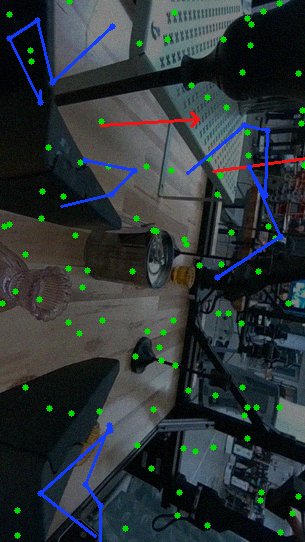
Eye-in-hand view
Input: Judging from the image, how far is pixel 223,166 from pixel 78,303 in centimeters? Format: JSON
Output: {"value_cm": 28.2}
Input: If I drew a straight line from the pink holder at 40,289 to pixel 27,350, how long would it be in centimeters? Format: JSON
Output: {"value_cm": 14.5}
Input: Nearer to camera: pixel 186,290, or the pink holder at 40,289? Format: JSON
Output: {"value": "pink holder at 40,289"}
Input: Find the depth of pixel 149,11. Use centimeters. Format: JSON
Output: {"value_cm": 18.7}
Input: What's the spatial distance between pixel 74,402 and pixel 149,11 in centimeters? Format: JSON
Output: {"value_cm": 24.4}
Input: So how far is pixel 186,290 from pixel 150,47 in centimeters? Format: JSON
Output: {"value_cm": 60.2}
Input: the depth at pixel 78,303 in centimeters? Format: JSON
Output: {"value_cm": 37.5}
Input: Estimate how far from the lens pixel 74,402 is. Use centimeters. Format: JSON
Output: {"value_cm": 7.8}
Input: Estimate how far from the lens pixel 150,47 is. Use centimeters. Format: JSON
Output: {"value_cm": 19.3}
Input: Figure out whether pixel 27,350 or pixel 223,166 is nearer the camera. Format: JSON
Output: {"value": "pixel 27,350"}
